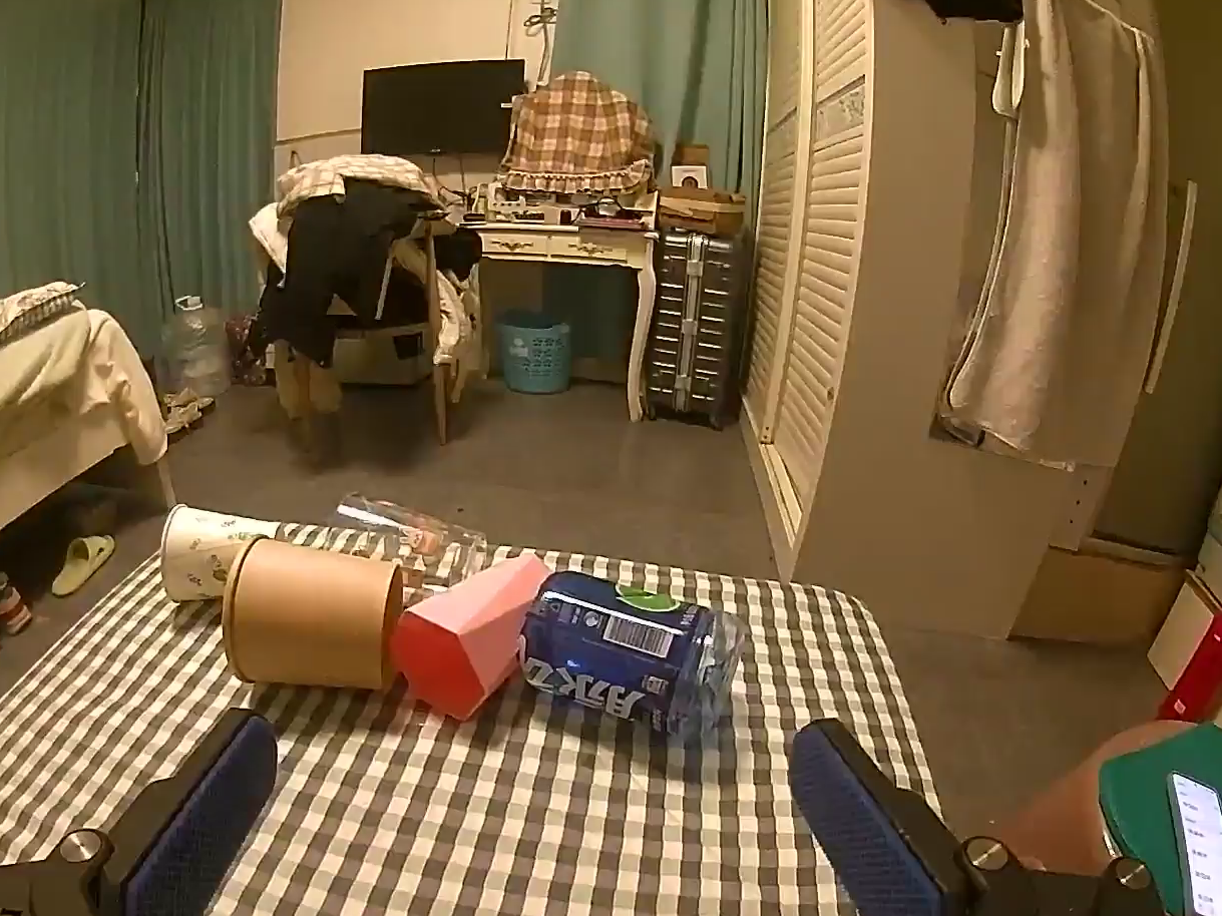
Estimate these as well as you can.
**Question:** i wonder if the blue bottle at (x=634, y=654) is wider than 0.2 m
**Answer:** No

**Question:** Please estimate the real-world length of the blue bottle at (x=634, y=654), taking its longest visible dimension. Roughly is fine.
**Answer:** Judging from the image, the blue bottle at (x=634, y=654) is about 0.11 m long.

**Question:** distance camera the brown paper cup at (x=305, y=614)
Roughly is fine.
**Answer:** The camera sees the brown paper cup at (x=305, y=614) at a depth of 0.31 m.

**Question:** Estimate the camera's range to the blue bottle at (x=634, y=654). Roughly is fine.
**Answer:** In this image, the depth of the blue bottle at (x=634, y=654) is roughly 0.30 m.

